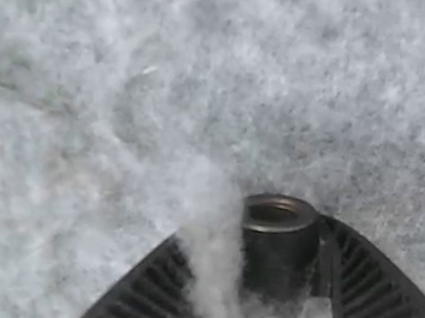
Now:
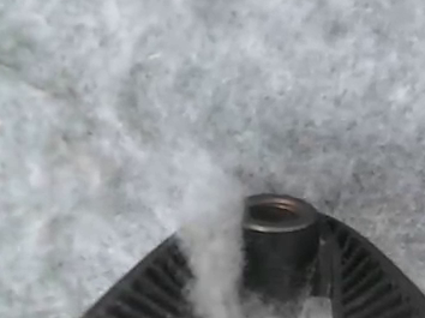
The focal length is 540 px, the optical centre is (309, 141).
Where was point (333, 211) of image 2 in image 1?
[332, 215]
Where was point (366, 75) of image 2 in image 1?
[358, 76]
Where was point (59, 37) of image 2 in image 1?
[54, 55]
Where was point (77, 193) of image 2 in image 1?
[78, 209]
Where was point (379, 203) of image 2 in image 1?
[378, 205]
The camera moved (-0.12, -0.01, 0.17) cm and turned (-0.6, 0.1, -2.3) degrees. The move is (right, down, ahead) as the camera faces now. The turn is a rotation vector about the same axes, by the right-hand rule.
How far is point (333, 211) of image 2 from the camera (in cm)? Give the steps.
Match in image 1: (332, 215)
Lens distortion: small
With the camera's turn undone = (332, 215) rotated by (0.6, -0.1, 2.3) degrees = (328, 210)
Disparity in x = 328 − 333 = -5 px, too small to triangulate
Estimated depth ≈ 12.3 cm
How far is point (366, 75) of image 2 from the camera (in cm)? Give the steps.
Match in image 1: (358, 76)
Lens distortion: small
With the camera's turn undone = (358, 76) rotated by (0.6, -0.1, 2.3) degrees = (360, 72)
Disparity in x = 360 − 366 = -6 px, too small to triangulate
Estimated depth ≈ 11.4 cm
